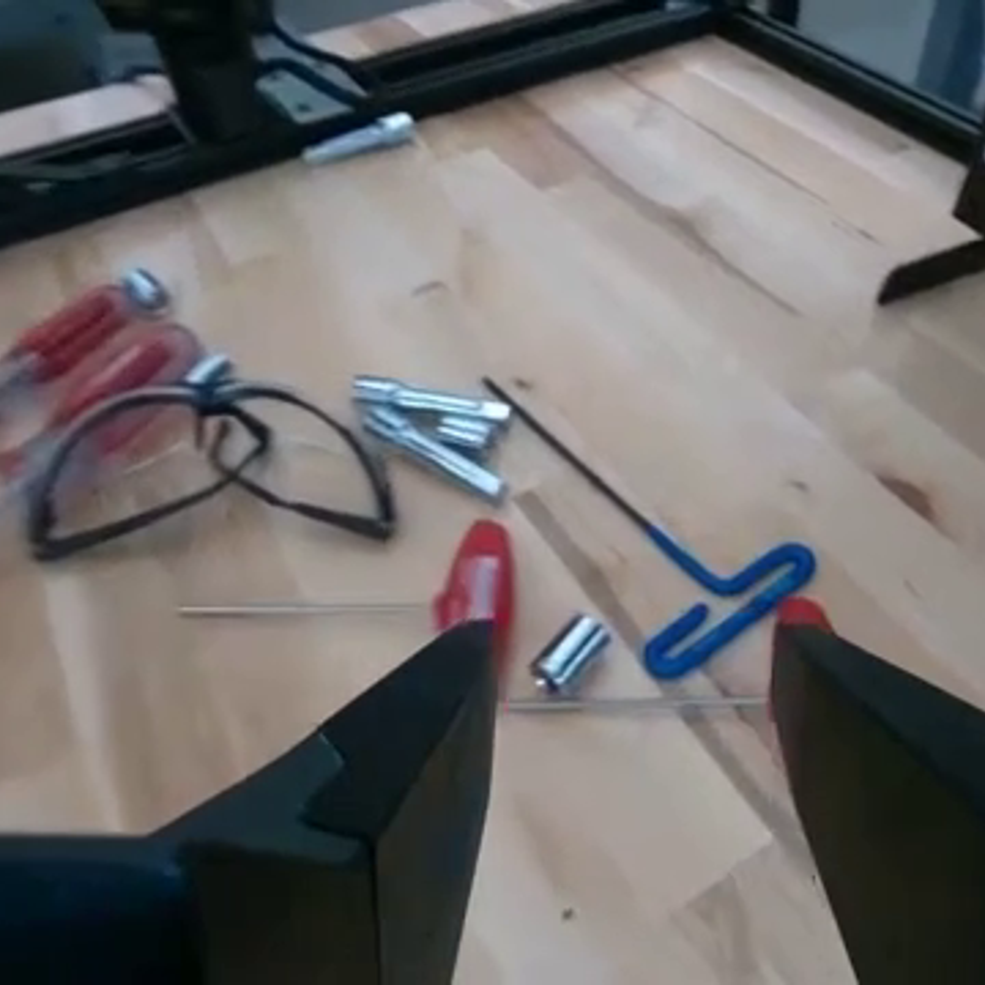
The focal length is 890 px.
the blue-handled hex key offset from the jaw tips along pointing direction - 17.0 cm.
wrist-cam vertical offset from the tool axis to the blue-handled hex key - Down: 10.5 cm.
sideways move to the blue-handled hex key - Right: 2.9 cm.
